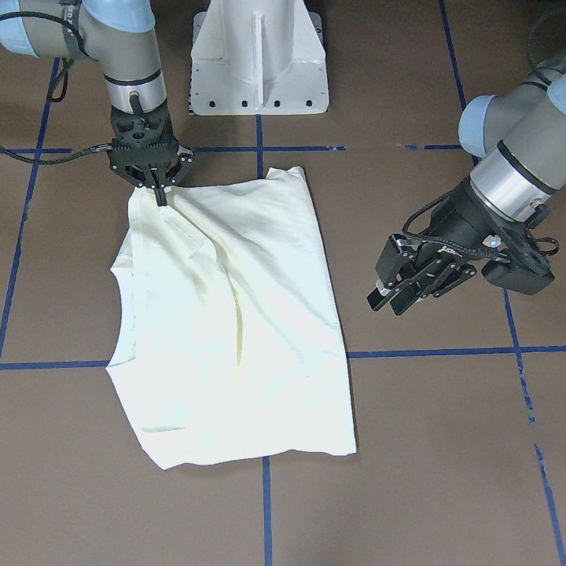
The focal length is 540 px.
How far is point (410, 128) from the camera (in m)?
1.032
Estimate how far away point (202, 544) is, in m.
0.724
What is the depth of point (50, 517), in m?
0.729
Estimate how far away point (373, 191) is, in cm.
97.2
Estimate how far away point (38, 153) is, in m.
0.973
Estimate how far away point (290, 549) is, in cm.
72.4
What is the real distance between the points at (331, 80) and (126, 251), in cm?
52.1
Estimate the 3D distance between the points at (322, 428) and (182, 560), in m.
0.252
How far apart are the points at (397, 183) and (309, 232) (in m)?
0.199
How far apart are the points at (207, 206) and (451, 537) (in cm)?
62.8
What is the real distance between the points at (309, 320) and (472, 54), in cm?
69.4
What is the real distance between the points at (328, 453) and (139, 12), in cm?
62.1
